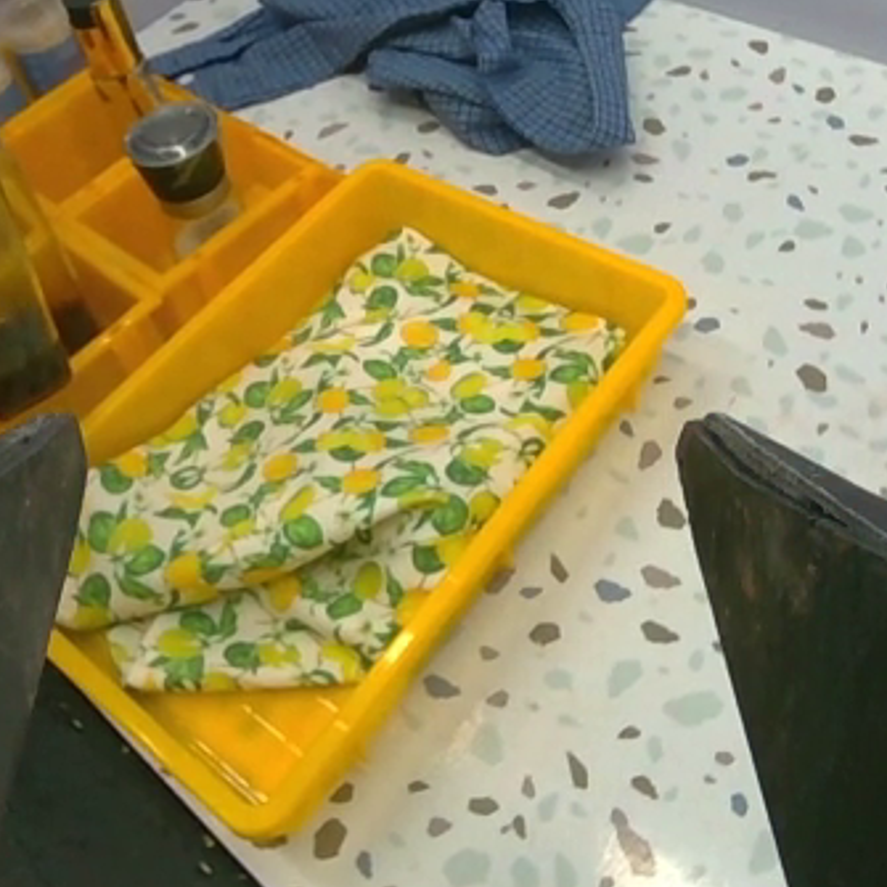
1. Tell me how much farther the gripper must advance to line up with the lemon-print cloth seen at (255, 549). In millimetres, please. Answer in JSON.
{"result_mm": 164}
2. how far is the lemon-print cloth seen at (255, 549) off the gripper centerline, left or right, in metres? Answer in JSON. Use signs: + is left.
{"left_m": 0.066}
